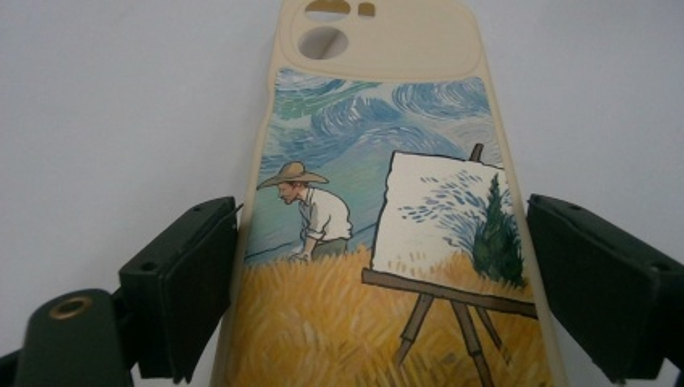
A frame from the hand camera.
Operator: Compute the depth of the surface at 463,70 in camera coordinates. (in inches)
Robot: around 4.7 inches
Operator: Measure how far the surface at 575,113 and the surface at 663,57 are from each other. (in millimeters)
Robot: around 51 millimeters
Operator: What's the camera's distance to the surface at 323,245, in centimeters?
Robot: around 8.2 centimeters
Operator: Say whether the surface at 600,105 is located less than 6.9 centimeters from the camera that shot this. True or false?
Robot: false
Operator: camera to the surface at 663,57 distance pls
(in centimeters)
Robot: around 15.0 centimeters
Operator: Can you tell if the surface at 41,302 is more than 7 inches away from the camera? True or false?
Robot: false
